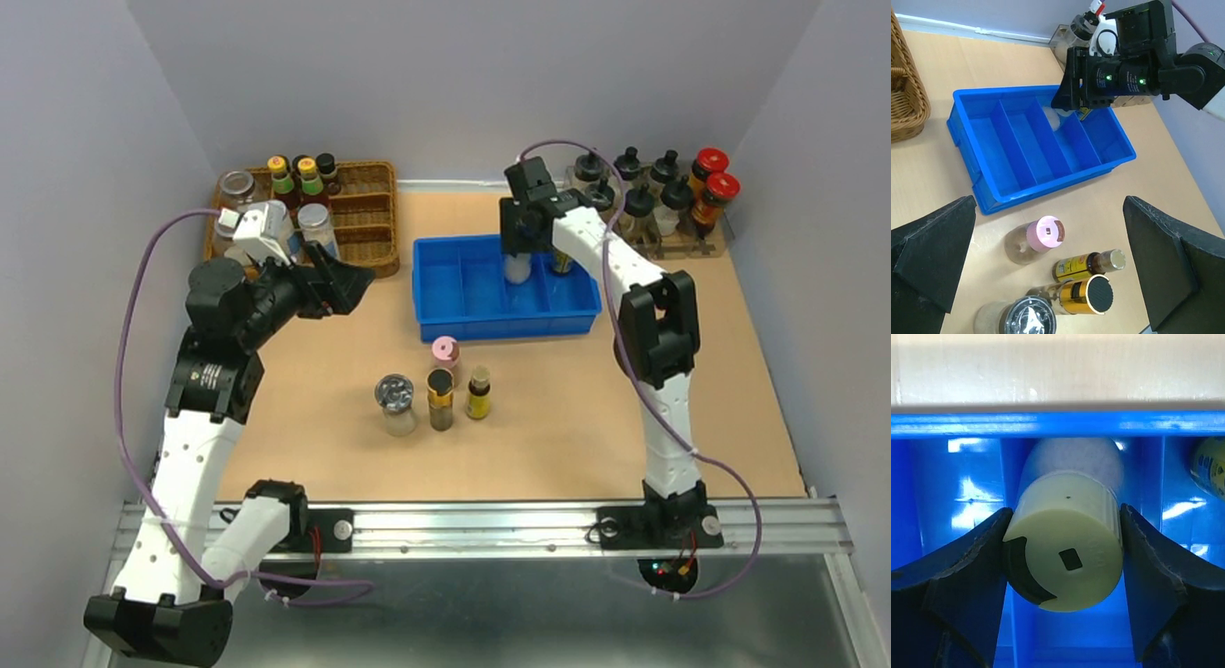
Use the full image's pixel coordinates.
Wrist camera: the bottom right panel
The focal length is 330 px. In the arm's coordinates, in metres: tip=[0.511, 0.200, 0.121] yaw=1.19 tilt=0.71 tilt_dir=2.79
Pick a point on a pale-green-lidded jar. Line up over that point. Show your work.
Pale-green-lidded jar: at (1064, 548)
Spot straight below the gripper: (1066, 513)
Gap right in the image ≈ 0.002 m
Gap up in the image ≈ -0.001 m
Image right, in the arm's axes = (cos(yaw), sin(yaw)) = (cos(1.19), sin(1.19)) = (0.372, 0.928)
Image up, in the arm's axes = (-sin(yaw), cos(yaw)) = (-0.928, 0.372)
Move = gap right × image right + gap up × image up = 0.002 × (0.372, 0.928) + (-0.001) × (-0.928, 0.372) = (0.002, 0.001) m
Goal = tip + move = (0.511, 0.200) + (0.002, 0.001) = (0.513, 0.201) m
Distance to move = √(0.002² + 0.001²) = 0.002 m
Lined up before the move (within 0.02 m)? 0.002 < 0.02, so yes
